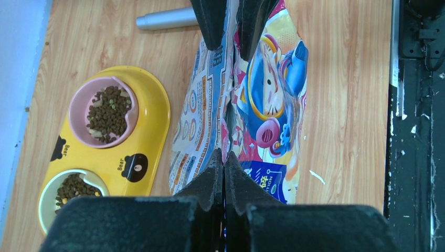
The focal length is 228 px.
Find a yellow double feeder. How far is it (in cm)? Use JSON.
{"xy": [152, 120], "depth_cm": 40.8}
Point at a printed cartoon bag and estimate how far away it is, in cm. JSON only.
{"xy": [273, 104], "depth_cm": 22.3}
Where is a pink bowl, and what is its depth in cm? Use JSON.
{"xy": [108, 113], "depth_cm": 41.4}
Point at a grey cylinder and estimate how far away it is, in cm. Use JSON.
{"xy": [165, 18], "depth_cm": 43.6}
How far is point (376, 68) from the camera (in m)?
0.406
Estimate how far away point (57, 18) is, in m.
0.496
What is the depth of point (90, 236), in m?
0.031
